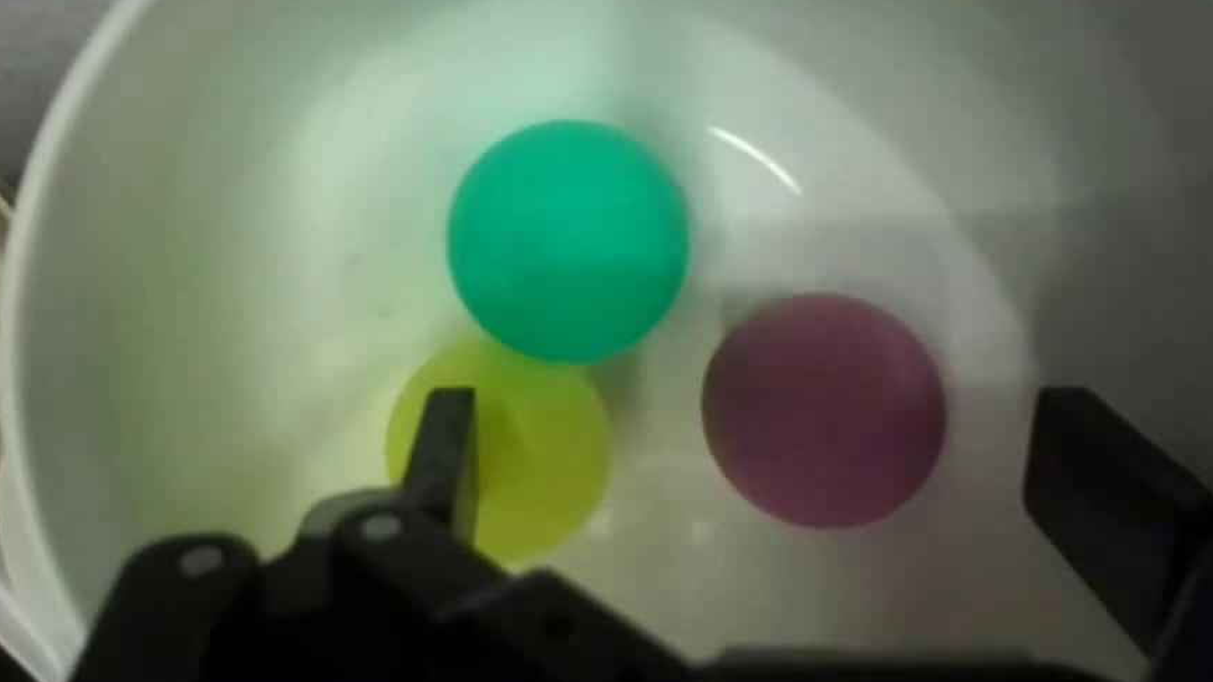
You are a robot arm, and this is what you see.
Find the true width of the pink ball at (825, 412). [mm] It's about 44 mm across.
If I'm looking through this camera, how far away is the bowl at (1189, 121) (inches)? I'd estimate 4.9 in.
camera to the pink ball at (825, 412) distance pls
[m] About 0.186 m.
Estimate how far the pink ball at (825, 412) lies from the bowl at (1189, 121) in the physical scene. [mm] They're about 81 mm apart.
